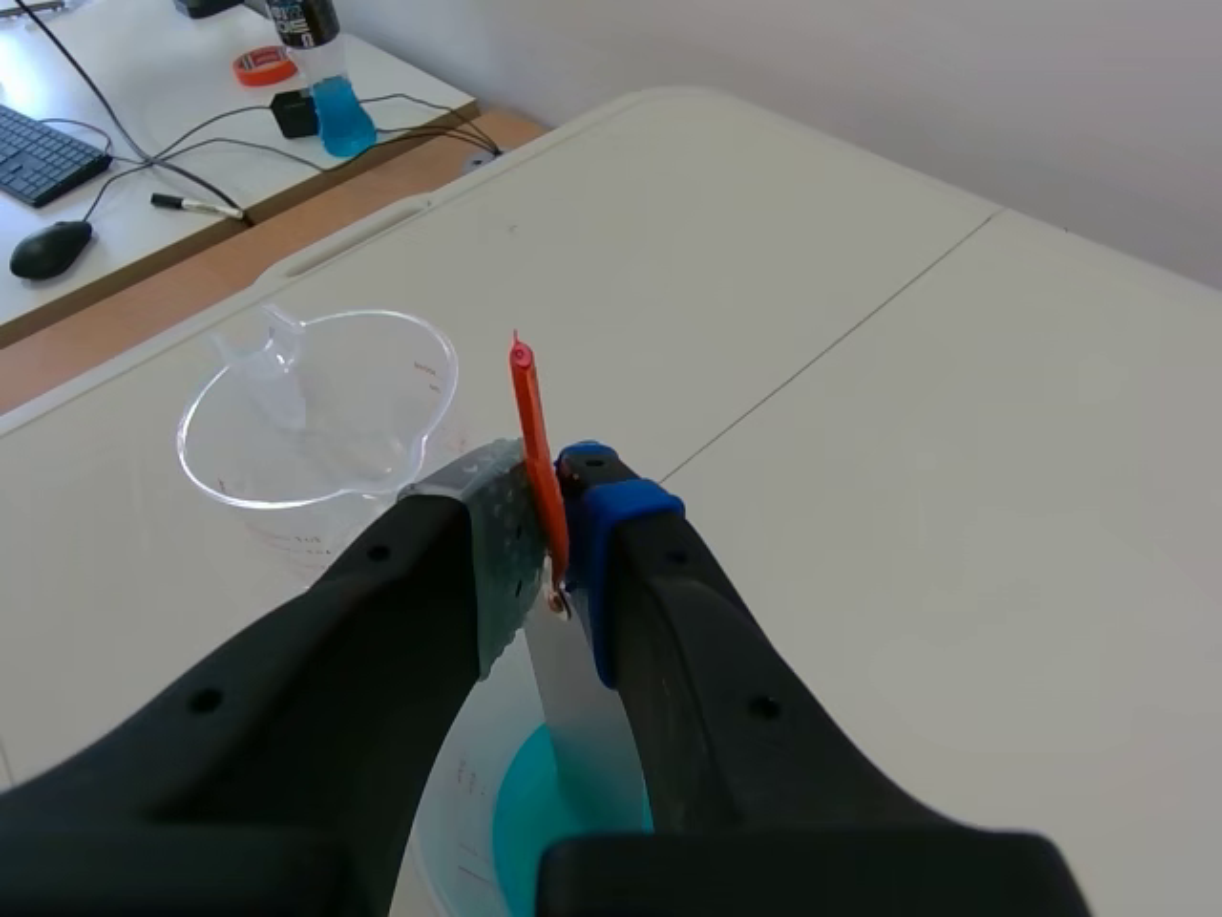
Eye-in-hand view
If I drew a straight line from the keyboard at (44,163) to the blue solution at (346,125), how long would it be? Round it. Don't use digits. forty-one centimetres
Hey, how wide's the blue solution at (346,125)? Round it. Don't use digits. six centimetres
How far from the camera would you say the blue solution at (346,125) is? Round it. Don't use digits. ninety-three centimetres
